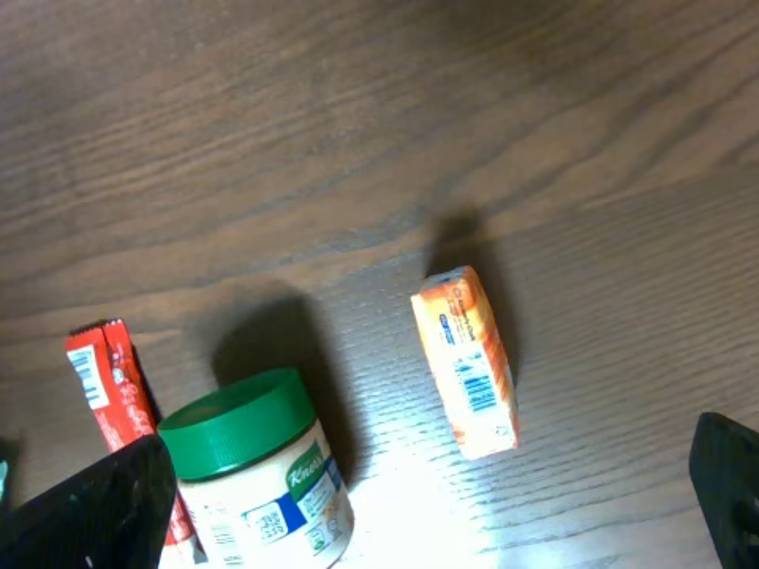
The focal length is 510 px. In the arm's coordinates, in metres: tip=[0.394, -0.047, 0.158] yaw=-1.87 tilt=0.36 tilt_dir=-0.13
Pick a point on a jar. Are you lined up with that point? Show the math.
Jar: at (260, 482)
Spot straight below the gripper: (437, 347)
Error right in the image ≈ -0.072 m
Error up in the image ≈ -0.056 m
Image right, in the arm's axes = (cos(yaw), sin(yaw)) = (cos(-1.87), sin(-1.87)) = (-0.295, -0.956)
Image up, in the arm's axes = (-sin(yaw), cos(yaw)) = (0.956, -0.295)
Move = error right × image right + error up × image up = -0.072 × (-0.295, -0.956) + (-0.056) × (0.956, -0.295) = (-0.032, 0.085) m
Goal = tip + move = (0.394, -0.047) + (-0.032, 0.085) = (0.362, 0.038) m
Distance to move = √((-0.032)² + 0.085²) = 0.091 m
Lined up (within 0.02 m)? 0.091 ≥ 0.02, so no
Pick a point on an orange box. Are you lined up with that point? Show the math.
Orange box: at (457, 326)
Spot straight below the gripper: (437, 347)
Error right in the image ≈ 0.008 m
Error up in the image ≈ 0.009 m
Image right, in the arm's axes = (cos(yaw), sin(yaw)) = (cos(-1.87), sin(-1.87)) = (-0.295, -0.956)
Image up, in the arm's axes = (-sin(yaw), cos(yaw)) = (0.956, -0.295)
Move = error right × image right + error up × image up = 0.008 × (-0.295, -0.956) + 0.009 × (0.956, -0.295) = (0.006, -0.010) m
Goal = tip + move = (0.394, -0.047) + (0.006, -0.010) = (0.400, -0.057) m
Distance to move = √(0.006² + (-0.010)²) = 0.012 m
Lined up (within 0.02 m)? 0.012 < 0.02, so yes
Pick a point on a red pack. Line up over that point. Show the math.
Red pack: at (98, 345)
Spot straight below the gripper: (437, 347)
Error right in the image ≈ -0.180 m
Error up in the image ≈ -0.013 m
Image right, in the arm's axes = (cos(yaw), sin(yaw)) = (cos(-1.87), sin(-1.87)) = (-0.295, -0.956)
Image up, in the arm's axes = (-sin(yaw), cos(yaw)) = (0.956, -0.295)
Move = error right × image right + error up × image up = -0.180 × (-0.295, -0.956) + (-0.013) × (0.956, -0.295) = (0.041, 0.176) m
Goal = tip + move = (0.394, -0.047) + (0.041, 0.176) = (0.435, 0.129) m
Distance to move = √(0.041² + 0.176²) = 0.181 m
Lined up to begin with (within 0.02 m)? 0.181 ≥ 0.02, so no
